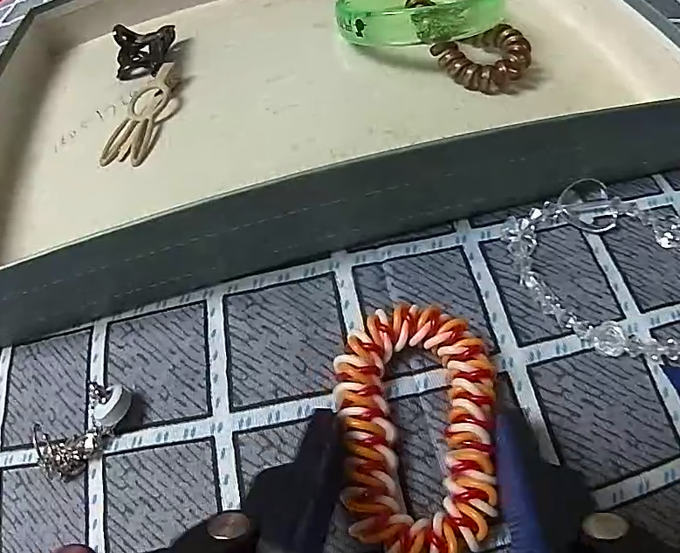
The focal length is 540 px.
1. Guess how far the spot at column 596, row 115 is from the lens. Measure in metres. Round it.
about 0.14 m
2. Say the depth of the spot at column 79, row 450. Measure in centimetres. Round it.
about 13 cm
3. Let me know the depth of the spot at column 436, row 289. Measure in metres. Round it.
about 0.15 m
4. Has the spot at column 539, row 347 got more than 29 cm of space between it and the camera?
nope
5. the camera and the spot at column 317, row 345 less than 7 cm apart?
nope
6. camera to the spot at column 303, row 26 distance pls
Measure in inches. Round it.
about 10 in
